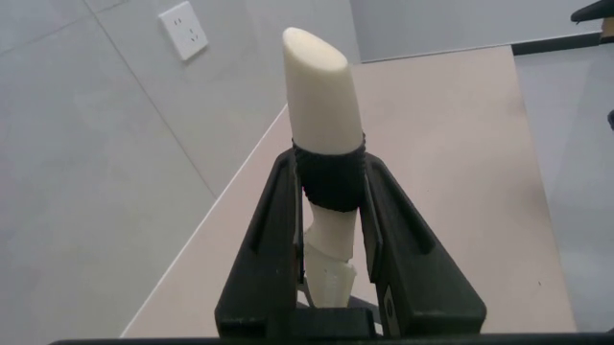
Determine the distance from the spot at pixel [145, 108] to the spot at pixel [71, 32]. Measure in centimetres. about 14.2 centimetres
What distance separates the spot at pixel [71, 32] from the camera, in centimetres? about 42.6 centimetres
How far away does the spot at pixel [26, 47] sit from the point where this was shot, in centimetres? about 38.5 centimetres
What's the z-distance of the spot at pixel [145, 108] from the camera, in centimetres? about 53.1 centimetres
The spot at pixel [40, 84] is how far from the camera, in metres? about 0.401 metres
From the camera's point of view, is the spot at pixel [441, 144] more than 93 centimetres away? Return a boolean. false
